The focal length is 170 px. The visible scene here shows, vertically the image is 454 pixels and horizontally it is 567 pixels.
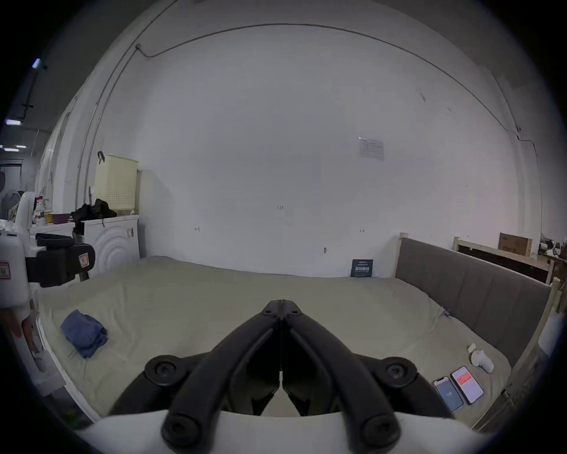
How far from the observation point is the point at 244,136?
44.06 inches

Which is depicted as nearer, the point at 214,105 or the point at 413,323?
the point at 413,323

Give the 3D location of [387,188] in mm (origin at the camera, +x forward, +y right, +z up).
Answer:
(1115, 805, 298)

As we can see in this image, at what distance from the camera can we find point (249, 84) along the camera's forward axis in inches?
41.77

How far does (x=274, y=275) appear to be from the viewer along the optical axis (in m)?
1.13

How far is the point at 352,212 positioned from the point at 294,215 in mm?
420

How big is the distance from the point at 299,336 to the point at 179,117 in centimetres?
175.8

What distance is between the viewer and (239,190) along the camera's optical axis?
3.818 ft

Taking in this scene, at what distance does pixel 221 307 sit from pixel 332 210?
0.92m

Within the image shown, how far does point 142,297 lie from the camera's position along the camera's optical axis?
0.57 meters

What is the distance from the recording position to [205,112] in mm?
1102

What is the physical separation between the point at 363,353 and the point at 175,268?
1.21 m

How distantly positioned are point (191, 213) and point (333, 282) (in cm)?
117.1

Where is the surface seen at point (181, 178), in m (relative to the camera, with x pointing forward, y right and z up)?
(1.173, -0.835, 0.397)

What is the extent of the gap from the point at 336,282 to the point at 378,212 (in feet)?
2.00

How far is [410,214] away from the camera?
1122 millimetres

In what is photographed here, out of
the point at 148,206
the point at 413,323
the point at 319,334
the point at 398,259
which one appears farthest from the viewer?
the point at 148,206

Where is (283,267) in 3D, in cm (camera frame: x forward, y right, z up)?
(120.2, 0.3, -29.5)

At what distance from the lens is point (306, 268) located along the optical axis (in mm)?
1197

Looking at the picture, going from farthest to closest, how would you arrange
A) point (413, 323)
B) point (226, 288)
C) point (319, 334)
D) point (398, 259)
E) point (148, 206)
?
1. point (148, 206)
2. point (398, 259)
3. point (226, 288)
4. point (413, 323)
5. point (319, 334)

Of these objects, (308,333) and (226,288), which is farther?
(226,288)

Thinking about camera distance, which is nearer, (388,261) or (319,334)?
(319,334)

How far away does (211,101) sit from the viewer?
1.09m
